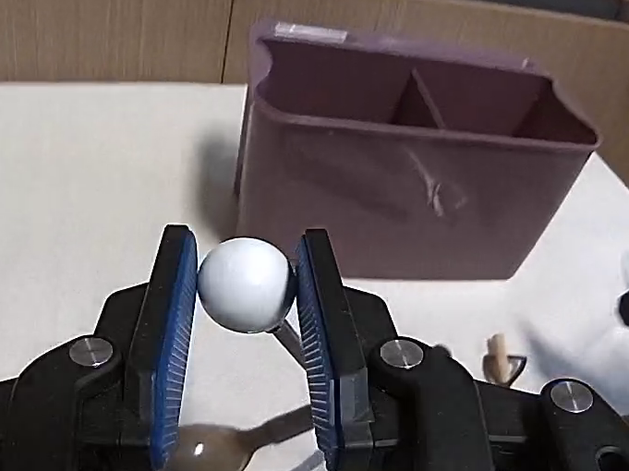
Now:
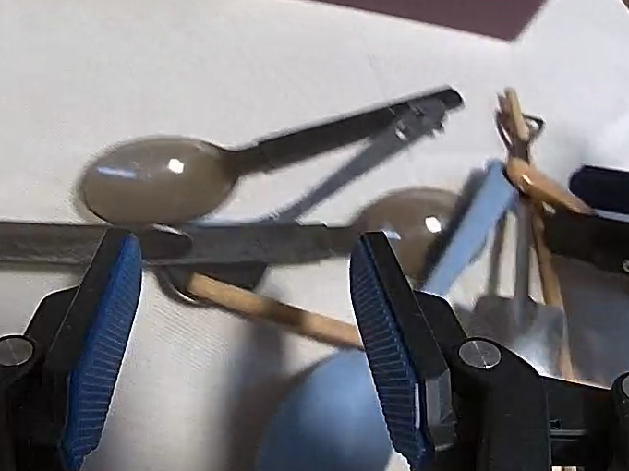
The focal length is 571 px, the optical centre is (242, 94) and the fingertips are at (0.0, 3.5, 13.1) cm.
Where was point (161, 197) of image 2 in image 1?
out of view
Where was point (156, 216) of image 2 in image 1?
out of view
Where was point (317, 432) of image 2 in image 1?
out of view
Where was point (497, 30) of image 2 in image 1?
[491, 273]
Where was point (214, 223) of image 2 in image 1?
out of view
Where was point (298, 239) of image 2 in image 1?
out of view
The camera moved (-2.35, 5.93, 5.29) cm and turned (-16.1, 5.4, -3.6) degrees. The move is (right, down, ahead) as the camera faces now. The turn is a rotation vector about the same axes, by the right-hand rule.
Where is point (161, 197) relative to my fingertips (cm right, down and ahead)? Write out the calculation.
In image 1: out of view, so can't triangulate
Depth ≈ 16.4 cm
Right of the camera = (x - centre x) * depth / focal length = (161 - 242) * 16.4 / 571 = -2.3 cm
Down from the camera = (y - centre y) * depth / focal length = (197 - 94) * 16.4 / 571 = 3.0 cm
From the fingertips = (right, down, depth) - fingertips = (-2.3, 3.0, 16.4) - (0.0, 3.5, 13.1) = (-2.3, -0.5, 3.3) cm
Between the fingers? no
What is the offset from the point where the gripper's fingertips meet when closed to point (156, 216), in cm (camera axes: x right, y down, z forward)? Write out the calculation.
In image 1: out of view, so can't triangulate
Depth ≈ 16.1 cm
Right of the camera = (x - centre x) * depth / focal length = (156 - 242) * 16.1 / 571 = -2.4 cm
Down from the camera = (y - centre y) * depth / focal length = (216 - 94) * 16.1 / 571 = 3.4 cm
From the fingertips = (right, down, depth) - fingertips = (-2.4, 3.4, 16.1) - (0.0, 3.5, 13.1) = (-2.4, -0.1, 3.0) cm
Between the fingers? no
